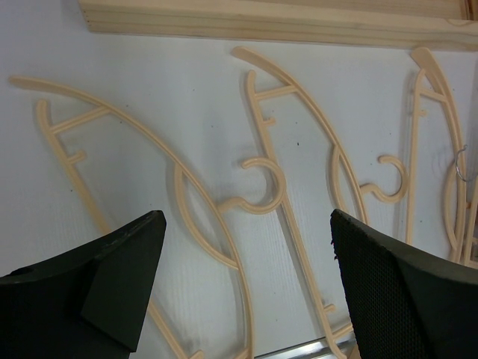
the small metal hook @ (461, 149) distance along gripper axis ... 240 mm
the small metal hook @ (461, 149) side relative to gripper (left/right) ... Right
